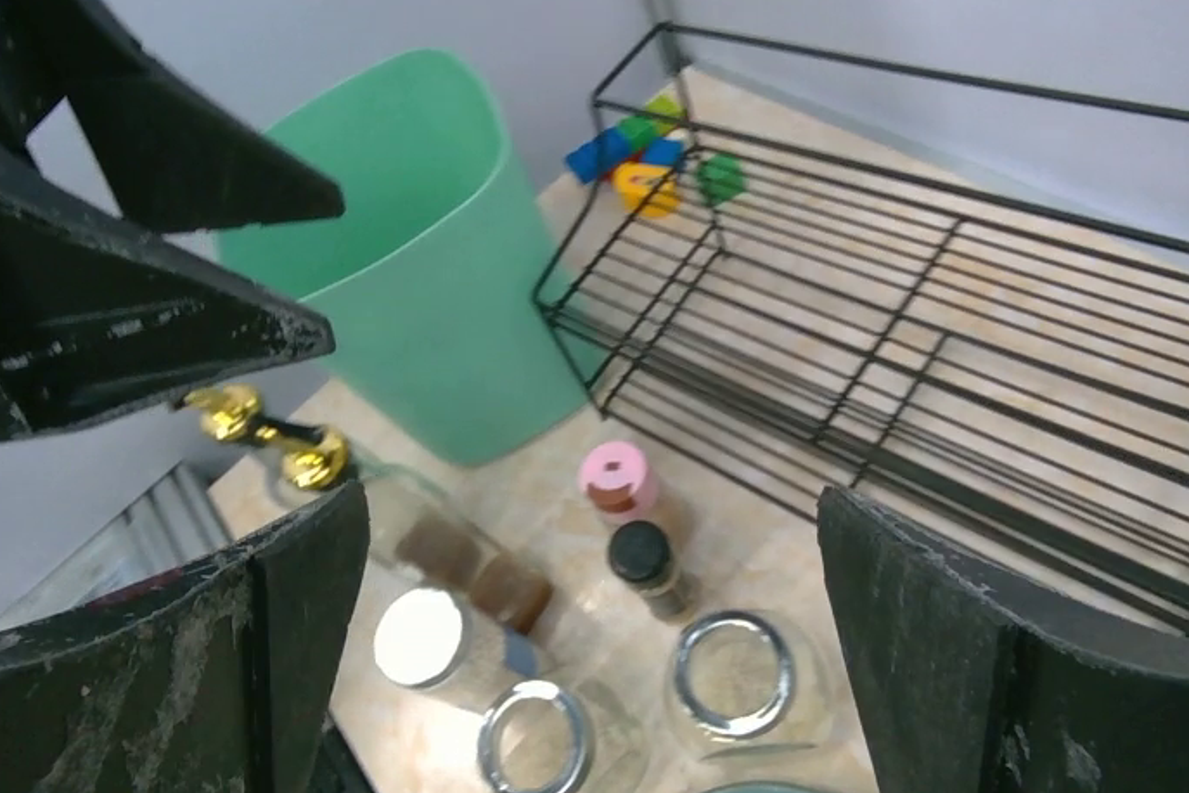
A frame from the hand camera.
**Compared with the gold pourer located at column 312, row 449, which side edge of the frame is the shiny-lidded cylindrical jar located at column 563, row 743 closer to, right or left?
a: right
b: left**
a

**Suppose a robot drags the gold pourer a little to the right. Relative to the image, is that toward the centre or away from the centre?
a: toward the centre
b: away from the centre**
a

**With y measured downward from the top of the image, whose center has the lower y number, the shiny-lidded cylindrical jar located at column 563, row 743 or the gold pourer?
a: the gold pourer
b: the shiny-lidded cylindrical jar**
a

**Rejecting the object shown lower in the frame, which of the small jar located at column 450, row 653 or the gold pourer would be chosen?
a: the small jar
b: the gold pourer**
b

